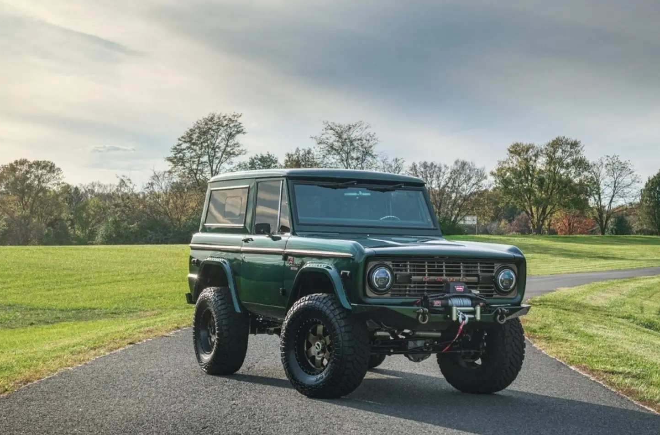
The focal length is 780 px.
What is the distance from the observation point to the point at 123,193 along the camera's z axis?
73.9 meters

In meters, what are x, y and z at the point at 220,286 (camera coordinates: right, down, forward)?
(-1.43, 0.91, 10.23)

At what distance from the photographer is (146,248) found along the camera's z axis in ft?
178

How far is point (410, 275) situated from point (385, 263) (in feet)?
0.97

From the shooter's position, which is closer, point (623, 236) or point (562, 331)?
point (562, 331)

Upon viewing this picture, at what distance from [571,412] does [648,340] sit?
11.1m

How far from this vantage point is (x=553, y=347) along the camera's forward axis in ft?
44.0

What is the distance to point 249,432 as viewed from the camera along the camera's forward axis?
6.65 metres

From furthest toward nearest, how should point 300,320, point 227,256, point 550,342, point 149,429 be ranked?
point 550,342, point 227,256, point 300,320, point 149,429

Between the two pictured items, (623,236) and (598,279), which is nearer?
(598,279)

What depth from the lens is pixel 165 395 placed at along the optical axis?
27.5ft

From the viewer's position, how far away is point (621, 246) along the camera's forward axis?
66077mm

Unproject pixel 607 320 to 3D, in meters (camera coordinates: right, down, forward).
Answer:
(7.65, 2.84, 21.22)

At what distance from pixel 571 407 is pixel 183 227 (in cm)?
6280

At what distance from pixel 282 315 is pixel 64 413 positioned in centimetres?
249

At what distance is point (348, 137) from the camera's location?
2809 inches

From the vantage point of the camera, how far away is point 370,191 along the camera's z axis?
942 centimetres

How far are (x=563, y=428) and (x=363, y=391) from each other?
2.41 meters

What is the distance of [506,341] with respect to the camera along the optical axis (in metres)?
8.46

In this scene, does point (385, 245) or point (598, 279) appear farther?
point (598, 279)

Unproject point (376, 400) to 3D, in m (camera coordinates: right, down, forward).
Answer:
(0.49, 1.91, 8.09)

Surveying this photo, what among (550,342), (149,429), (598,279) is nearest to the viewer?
(149,429)

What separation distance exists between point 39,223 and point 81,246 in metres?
18.9
